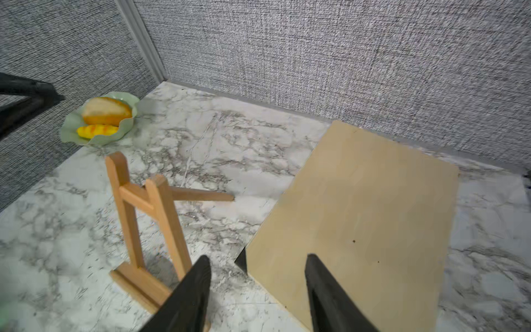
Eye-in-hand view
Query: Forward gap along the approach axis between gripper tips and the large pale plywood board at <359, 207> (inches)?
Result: Looks like 10.3 in.
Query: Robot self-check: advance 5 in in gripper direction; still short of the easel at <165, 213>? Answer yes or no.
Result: no
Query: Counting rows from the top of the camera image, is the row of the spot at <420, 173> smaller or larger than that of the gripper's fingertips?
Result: The row number is smaller for the spot at <420, 173>.
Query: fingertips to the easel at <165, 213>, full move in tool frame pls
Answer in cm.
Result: Measured from the fingertips in the gripper's frame, the easel at <165, 213> lies 9.8 cm left, 4.4 cm down and 8.7 cm forward.
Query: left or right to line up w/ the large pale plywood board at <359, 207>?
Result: I'd say right.
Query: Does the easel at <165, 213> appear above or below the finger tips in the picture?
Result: In the picture, the easel at <165, 213> is above the finger tips.
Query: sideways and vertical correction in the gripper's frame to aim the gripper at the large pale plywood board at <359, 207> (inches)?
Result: Move the gripper 8.6 in right and 7.0 in down.
